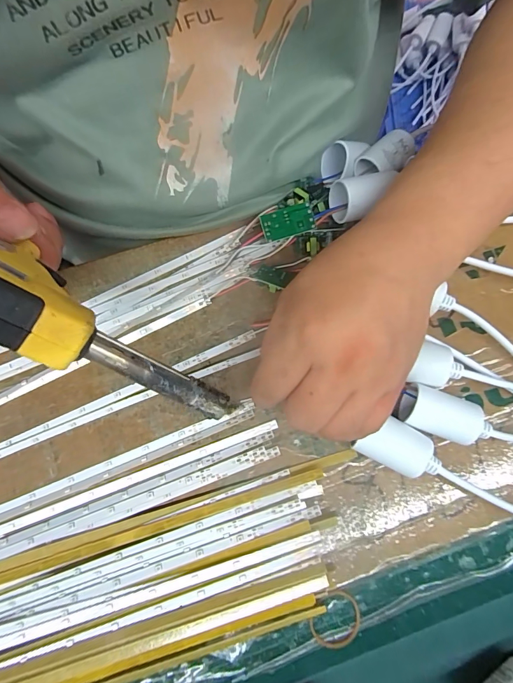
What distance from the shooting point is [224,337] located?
26.5 cm

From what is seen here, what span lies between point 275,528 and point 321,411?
0.090 meters

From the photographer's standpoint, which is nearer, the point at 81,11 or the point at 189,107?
the point at 81,11

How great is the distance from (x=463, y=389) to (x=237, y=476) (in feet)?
0.547

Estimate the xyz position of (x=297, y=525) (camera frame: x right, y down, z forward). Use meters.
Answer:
(0.025, 0.113, 0.227)

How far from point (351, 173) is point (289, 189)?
49 mm

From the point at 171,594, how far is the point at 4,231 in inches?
8.59

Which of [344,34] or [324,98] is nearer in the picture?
[344,34]

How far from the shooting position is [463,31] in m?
0.587

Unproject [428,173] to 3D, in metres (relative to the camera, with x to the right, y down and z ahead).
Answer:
(0.090, -0.088, 0.194)

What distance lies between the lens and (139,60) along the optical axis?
205 millimetres

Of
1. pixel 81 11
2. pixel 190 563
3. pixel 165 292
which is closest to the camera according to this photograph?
pixel 81 11

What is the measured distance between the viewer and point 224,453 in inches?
9.66

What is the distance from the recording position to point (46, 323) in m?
0.160

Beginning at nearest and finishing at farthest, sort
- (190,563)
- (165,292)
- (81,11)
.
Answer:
(81,11) → (190,563) → (165,292)

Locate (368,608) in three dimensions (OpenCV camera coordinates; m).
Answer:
(0.070, 0.166, 0.231)

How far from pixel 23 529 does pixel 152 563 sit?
86 millimetres

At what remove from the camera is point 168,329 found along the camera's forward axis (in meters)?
0.265

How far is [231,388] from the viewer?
0.840 ft

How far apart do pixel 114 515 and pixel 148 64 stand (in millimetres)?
266

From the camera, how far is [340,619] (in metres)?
0.230

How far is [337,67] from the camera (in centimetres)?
21.0

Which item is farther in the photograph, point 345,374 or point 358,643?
point 358,643
